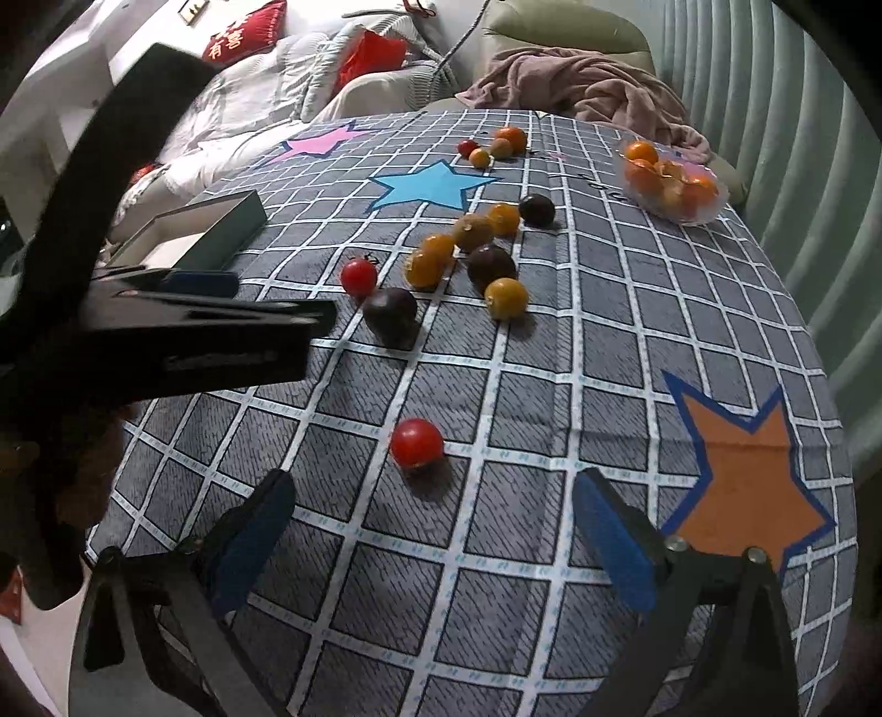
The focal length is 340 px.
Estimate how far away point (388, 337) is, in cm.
16.5
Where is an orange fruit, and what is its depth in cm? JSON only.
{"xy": [638, 150], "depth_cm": 23.1}
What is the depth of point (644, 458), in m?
0.120
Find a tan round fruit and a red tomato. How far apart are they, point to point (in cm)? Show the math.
Tan round fruit: pixel (473, 230), depth ≈ 18.9 cm
Red tomato: pixel (418, 444), depth ≈ 11.9 cm
Difference in the image plane ≈ 11.5 cm
Depth difference = 18.9 - 11.9 = 7.0 cm
Straight-line distance = sqrt(difference in the image plane^2 + depth difference^2) = sqrt(11.5^2 + 7.0^2) = 13.5 cm
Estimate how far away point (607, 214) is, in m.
0.234
